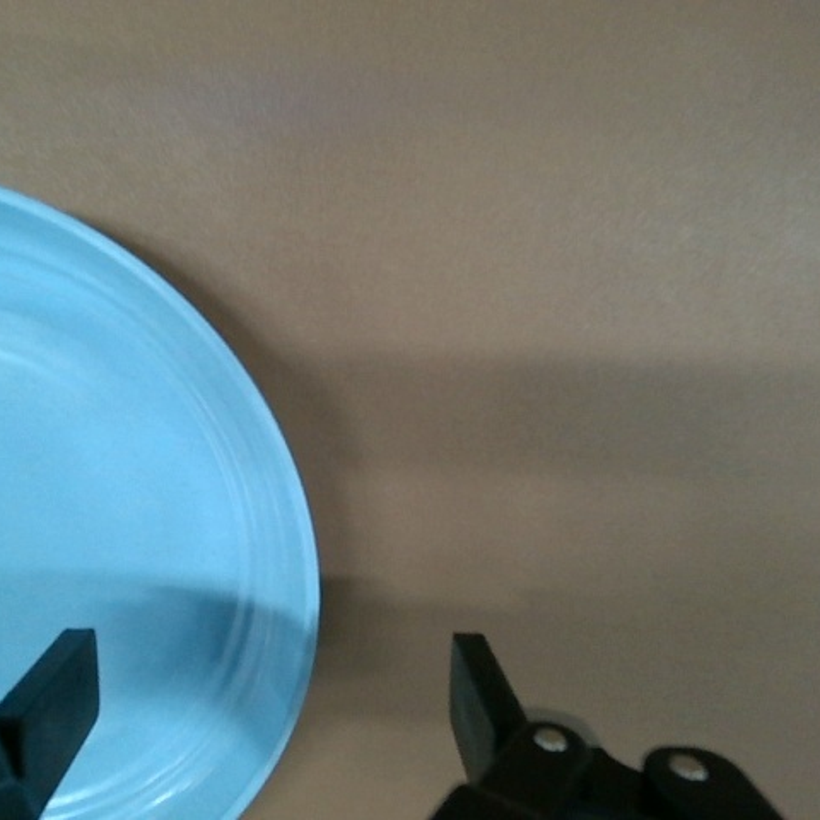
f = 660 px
| the light blue plate at (24, 451) above/below tool axis (wrist cam) | up by 5 centimetres |
| the light blue plate at (24, 451) lateral offset | left by 7 centimetres |
